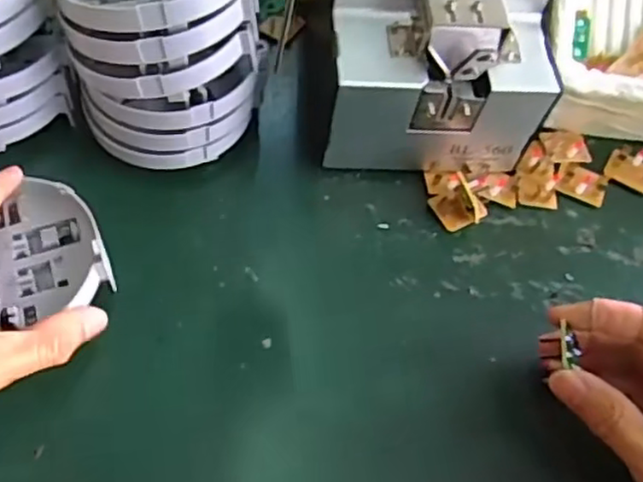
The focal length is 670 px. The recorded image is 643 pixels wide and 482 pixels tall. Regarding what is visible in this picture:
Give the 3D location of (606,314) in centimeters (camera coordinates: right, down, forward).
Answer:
(13.5, 3.5, 32.9)

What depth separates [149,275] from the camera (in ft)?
1.22

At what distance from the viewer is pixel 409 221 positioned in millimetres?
412

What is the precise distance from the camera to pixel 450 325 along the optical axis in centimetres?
38.1

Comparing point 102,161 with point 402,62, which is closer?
point 402,62

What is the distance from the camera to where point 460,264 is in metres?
0.40

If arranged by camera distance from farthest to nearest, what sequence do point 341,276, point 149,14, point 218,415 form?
point 341,276, point 218,415, point 149,14

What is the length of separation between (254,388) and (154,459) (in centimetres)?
6.3

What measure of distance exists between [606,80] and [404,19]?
4.84 inches

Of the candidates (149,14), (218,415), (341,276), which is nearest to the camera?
(149,14)

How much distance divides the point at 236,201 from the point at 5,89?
144mm

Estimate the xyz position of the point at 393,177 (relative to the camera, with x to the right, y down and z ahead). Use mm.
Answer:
(44, -40, 427)

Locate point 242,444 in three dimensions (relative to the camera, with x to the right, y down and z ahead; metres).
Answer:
(-0.042, 0.107, 0.351)

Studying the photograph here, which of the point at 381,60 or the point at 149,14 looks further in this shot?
the point at 381,60

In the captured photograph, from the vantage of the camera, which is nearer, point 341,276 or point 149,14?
point 149,14

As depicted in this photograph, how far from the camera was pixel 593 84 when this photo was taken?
394 millimetres

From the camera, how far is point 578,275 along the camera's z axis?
16.01 inches

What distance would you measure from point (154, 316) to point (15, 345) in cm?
8.4

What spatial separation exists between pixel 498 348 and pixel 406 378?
55 millimetres

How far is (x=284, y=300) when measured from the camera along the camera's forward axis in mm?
376

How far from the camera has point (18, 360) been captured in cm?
29.1

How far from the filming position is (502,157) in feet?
1.38

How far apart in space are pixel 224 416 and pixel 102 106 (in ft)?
0.61
